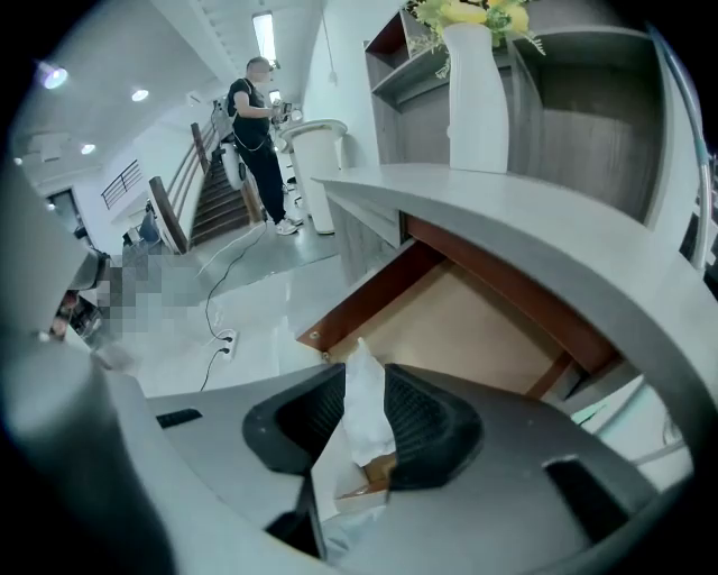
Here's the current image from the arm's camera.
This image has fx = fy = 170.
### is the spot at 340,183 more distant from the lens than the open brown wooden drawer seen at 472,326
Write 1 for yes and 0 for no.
1

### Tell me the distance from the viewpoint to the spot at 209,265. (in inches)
It's about 48.2in away.

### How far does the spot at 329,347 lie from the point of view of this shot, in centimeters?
That's 22.6cm.

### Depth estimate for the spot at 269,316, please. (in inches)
39.7in, roughly.

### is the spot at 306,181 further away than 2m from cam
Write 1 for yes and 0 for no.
0

